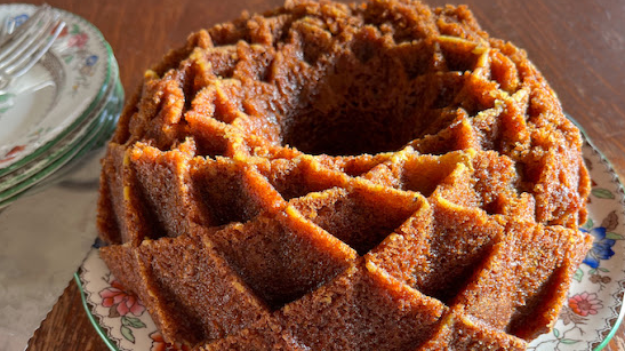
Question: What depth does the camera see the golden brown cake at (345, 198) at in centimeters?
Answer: 44.5

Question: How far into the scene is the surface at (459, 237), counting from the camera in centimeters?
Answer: 44.6

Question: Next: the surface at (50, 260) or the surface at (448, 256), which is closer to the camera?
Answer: surface at (448, 256)

